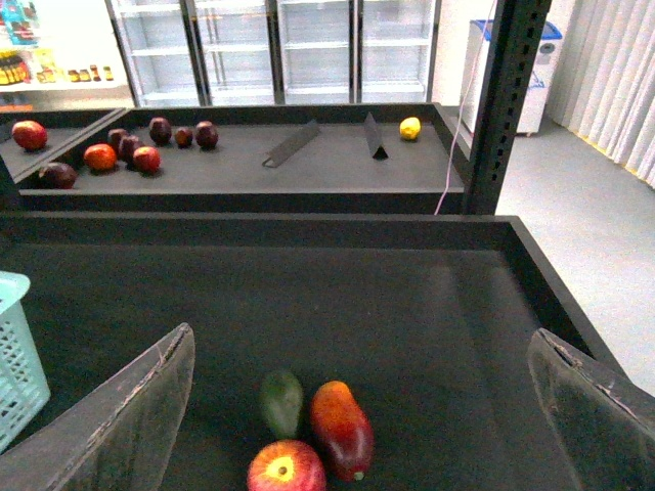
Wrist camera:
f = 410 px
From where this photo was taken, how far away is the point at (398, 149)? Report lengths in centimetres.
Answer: Roughly 128.8 centimetres from the viewpoint.
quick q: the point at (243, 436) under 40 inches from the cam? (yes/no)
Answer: yes
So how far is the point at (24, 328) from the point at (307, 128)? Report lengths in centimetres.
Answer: Best guess: 110.0 centimetres.
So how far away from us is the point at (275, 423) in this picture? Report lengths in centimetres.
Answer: The depth is 47.5 centimetres.
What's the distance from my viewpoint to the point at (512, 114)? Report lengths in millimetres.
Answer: The camera is 698 millimetres from the point at (512, 114).
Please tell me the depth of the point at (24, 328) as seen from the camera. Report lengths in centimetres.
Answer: Depth: 49.0 centimetres.
